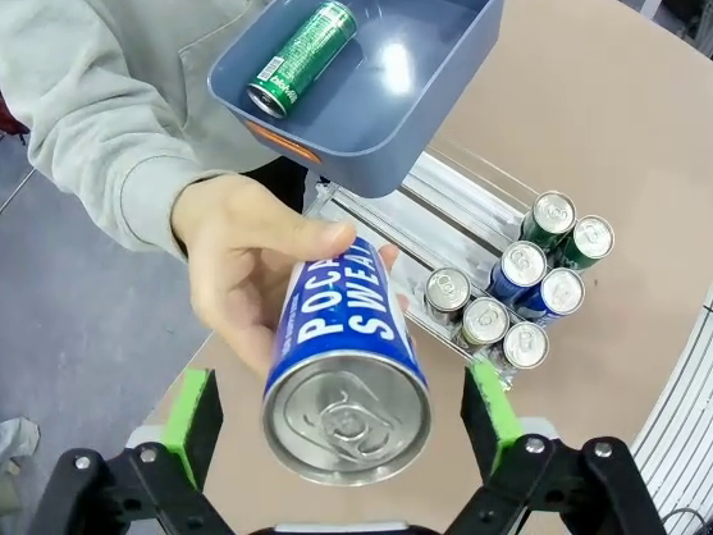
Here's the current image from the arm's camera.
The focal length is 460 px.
Against the blue-and-white lettered aluminium can at pixel (347,414), in depth from the camera, the green can at pixel (279,86) is farther.
the depth move for the blue bin at pixel (359,128) to reach the blue-and-white lettered aluminium can at pixel (347,414), relative to the camera, is closer
The vertical direction in the picture that takes the green can at pixel (279,86) to the blue-and-white lettered aluminium can at pixel (347,414) is down.
Looking at the image, the blue bin at pixel (359,128) is positioned relative to the blue-and-white lettered aluminium can at pixel (347,414) in this vertical direction: up.
